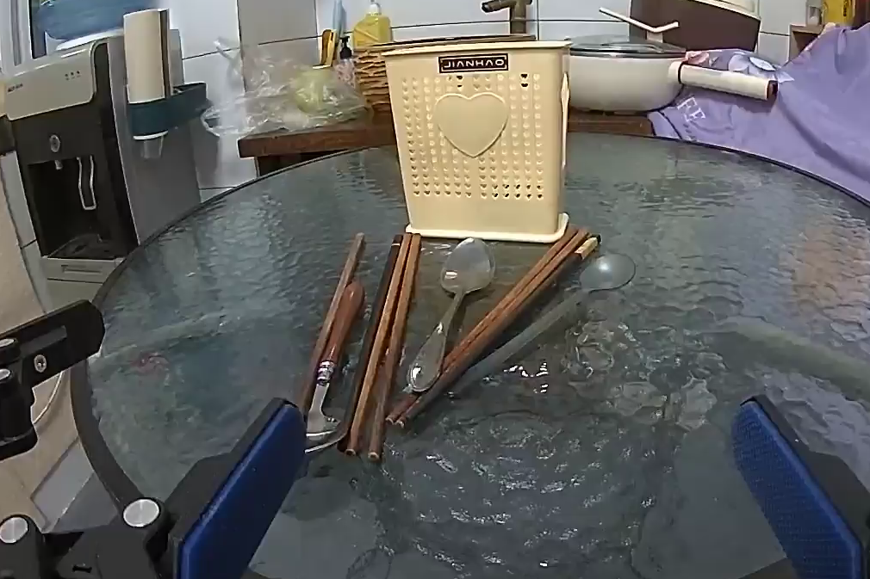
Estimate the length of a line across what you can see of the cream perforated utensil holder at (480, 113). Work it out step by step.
Real span ≈ 13.3 cm
Edge pixels: (397, 140), (565, 140)
Span in the image = 565 - 397 = 168 px
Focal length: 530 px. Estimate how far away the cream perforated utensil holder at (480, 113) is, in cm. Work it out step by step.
Distance from the camera = focal length * real span / span in the image = 530 * 13.3 / 168 = 42.0 cm
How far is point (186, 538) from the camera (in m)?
0.061
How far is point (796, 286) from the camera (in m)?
0.340
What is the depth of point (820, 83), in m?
0.893
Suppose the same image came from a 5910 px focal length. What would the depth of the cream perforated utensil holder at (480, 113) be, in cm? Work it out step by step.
Distance from the camera = focal length * real span / span in the image = 5910 * 13.3 / 168 = 467.9 cm
